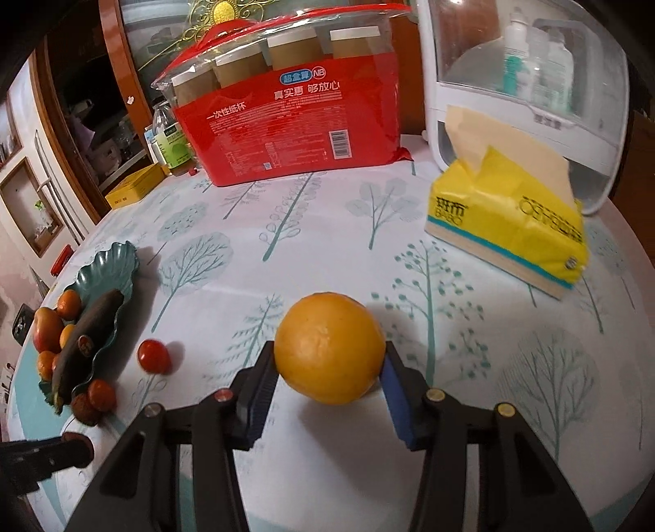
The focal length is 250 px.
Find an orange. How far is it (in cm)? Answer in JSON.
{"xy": [328, 351], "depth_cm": 9.5}
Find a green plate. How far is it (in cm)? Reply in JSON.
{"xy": [114, 267], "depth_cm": 24.9}
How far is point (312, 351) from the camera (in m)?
0.096
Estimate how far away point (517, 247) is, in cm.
14.0
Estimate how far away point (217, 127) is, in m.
0.246
